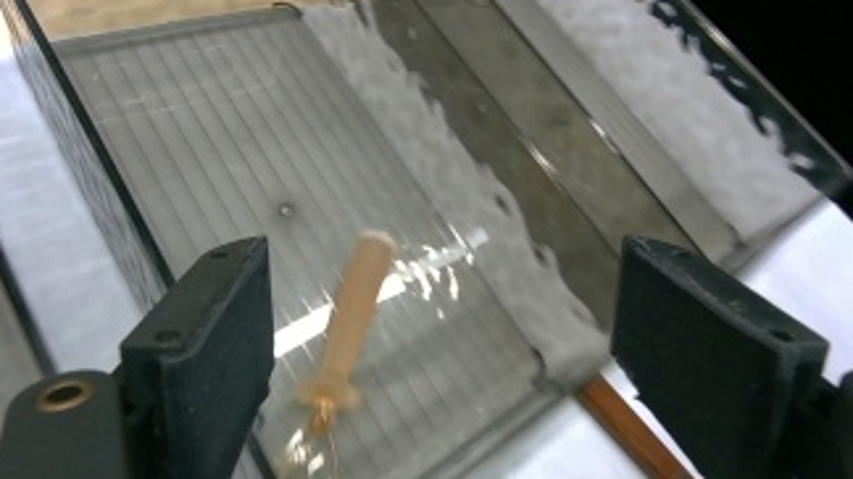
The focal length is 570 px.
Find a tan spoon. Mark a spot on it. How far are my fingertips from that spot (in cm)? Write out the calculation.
Where the fingertips would meet: pixel (451, 267), depth ~ 11.2 cm
Tan spoon: pixel (327, 393), depth ~ 23.0 cm
Forward = object depth - fingertip depth = 23.0 - 11.2 = 11.8 cm
Right of the fingertips ~ -3.9 cm
Down from the fingertips ~ 5.8 cm
Total distance = sqrt(forward**2 + right**2 + down**2) = sqrt(11.8**2 + (-3.9)**2 + 5.8**2) = 13.7 cm
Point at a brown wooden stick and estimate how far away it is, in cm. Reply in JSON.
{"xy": [654, 464], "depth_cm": 25.8}
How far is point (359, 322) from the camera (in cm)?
24.0
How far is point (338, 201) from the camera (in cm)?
28.0
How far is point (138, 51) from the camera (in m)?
0.28
